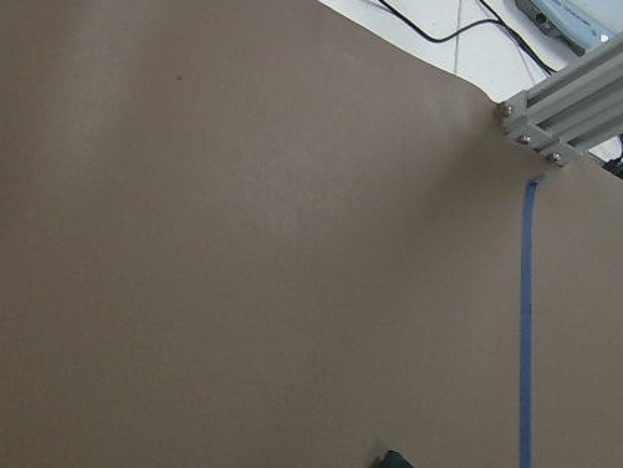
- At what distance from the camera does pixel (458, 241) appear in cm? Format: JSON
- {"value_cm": 47}
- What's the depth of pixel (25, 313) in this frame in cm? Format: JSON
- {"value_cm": 30}
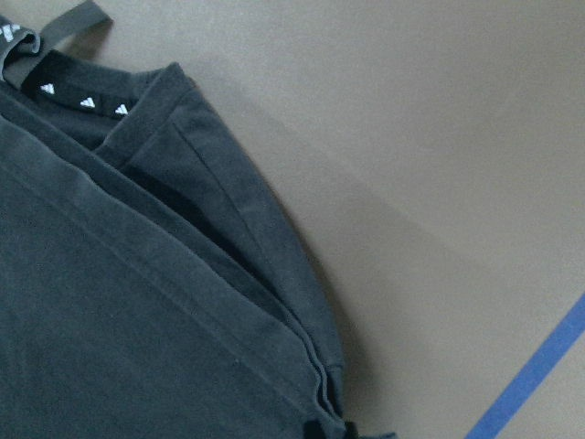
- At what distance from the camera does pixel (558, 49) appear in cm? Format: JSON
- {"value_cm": 18}
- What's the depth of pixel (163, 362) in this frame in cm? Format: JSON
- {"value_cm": 19}
